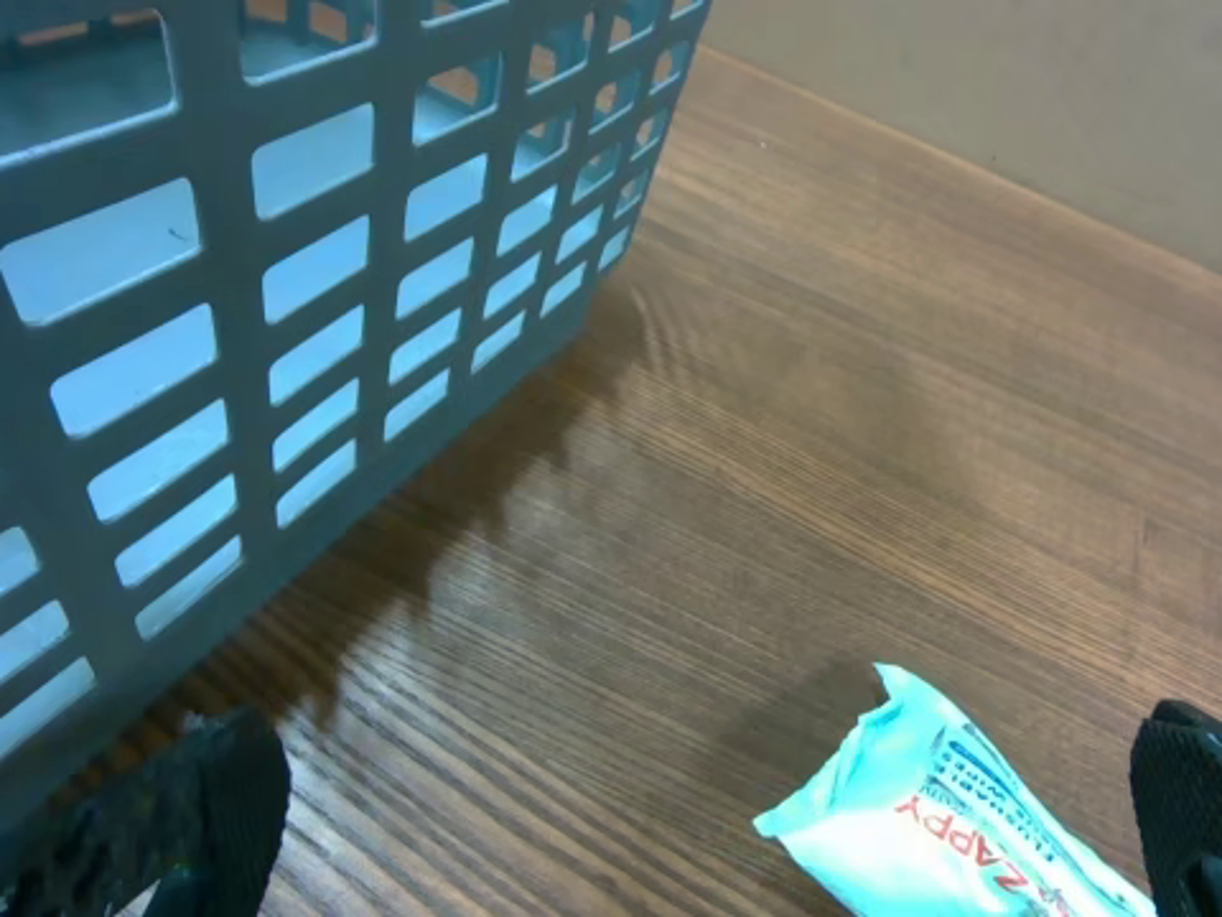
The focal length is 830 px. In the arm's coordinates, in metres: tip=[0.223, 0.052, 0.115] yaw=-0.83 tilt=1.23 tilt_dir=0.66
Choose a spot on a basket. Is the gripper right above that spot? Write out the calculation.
Basket: at (268, 215)
Where the gripper would land: below the image
Offset right in the image ≈ -0.076 m
Offset up in the image ≈ 0.079 m
Image right, in the arm's axes = (cos(yaw), sin(yaw)) = (cos(-0.83), sin(-0.83)) = (0.675, -0.738)
Image up, in the arm's axes = (-sin(yaw), cos(yaw)) = (0.738, 0.675)
Move = offset right · image right + offset up · image up = -0.076 · (0.675, -0.738) + 0.079 · (0.738, 0.675) = (0.007, 0.109) m
New position = tip + move = (0.223, 0.052) + (0.007, 0.109) = (0.230, 0.161) m
Length of the move = √(0.007² + 0.109²) = 0.109 m
Lined up (within 0.02 m)? 0.109 ≥ 0.02, so no
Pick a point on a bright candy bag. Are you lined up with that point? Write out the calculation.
Bright candy bag: at (920, 829)
Where the gripper would land: below the image
Offset right in the image ≈ 0.072 m
Offset up in the image ≈ 0.029 m
Image right, in the arm's axes = (cos(yaw), sin(yaw)) = (cos(-0.83), sin(-0.83)) = (0.675, -0.738)
Image up, in the arm's axes = (-sin(yaw), cos(yaw)) = (0.738, 0.675)
Move = offset right · image right + offset up · image up = 0.072 · (0.675, -0.738) + 0.029 · (0.738, 0.675) = (0.070, -0.034) m
New position = tip + move = (0.223, 0.052) + (0.070, -0.034) = (0.293, 0.018) m
Length of the move = √(0.070² + (-0.034)²) = 0.078 m
Lined up (within 0.02 m)? 0.078 ≥ 0.02, so no
